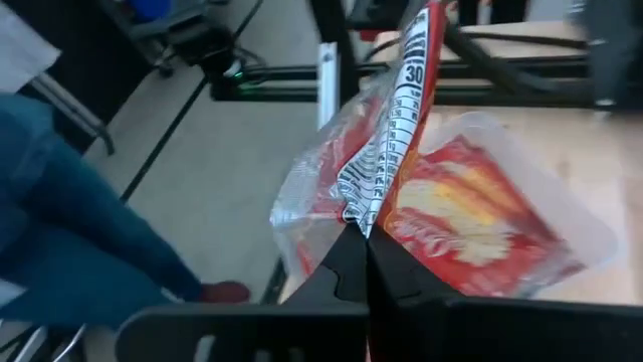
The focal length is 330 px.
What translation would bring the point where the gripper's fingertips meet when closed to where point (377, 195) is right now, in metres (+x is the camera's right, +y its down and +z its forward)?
(0.007, -0.014, -0.008)

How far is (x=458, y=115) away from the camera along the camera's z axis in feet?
1.432

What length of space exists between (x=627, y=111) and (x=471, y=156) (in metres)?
0.196

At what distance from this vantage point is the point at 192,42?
50.6 centimetres

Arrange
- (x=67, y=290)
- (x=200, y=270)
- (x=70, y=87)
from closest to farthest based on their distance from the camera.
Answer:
(x=67, y=290) → (x=200, y=270) → (x=70, y=87)

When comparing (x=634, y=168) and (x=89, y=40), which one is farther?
(x=89, y=40)

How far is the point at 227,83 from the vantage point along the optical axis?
577 millimetres

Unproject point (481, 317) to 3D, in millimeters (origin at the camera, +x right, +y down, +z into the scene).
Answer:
(18, 15, 36)

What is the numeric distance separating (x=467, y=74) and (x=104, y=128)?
2537 millimetres

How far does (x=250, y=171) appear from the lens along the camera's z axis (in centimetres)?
166.2

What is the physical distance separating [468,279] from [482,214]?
0.227 feet

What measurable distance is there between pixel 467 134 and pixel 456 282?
0.631 feet

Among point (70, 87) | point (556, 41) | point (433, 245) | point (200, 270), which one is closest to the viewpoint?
point (433, 245)

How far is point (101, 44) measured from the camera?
216.9cm

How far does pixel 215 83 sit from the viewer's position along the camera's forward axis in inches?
22.65

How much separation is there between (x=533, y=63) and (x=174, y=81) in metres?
2.583

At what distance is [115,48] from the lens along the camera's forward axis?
2.245 metres

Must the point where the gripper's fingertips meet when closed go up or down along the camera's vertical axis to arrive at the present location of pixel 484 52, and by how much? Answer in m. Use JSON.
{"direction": "up", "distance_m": 0.178}

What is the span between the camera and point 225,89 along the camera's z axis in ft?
1.914

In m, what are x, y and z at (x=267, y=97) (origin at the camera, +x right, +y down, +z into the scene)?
(-0.097, -0.151, 0.577)

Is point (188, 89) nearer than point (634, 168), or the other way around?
point (634, 168)

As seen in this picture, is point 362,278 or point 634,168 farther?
point 634,168

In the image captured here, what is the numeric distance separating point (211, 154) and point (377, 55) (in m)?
1.488

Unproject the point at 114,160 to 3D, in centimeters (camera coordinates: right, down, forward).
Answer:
(-134.0, -14.1, 207.2)

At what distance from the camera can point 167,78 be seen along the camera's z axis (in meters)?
2.565

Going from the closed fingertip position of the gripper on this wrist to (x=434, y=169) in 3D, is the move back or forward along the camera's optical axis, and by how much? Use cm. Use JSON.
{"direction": "forward", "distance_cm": 24.8}

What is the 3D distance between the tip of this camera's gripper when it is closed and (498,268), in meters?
0.236
